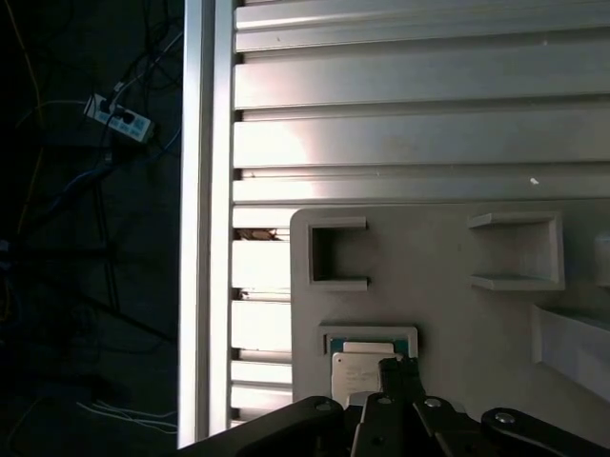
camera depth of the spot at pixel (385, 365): 0.144 m
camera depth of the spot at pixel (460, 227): 0.218 m
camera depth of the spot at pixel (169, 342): 1.177 m
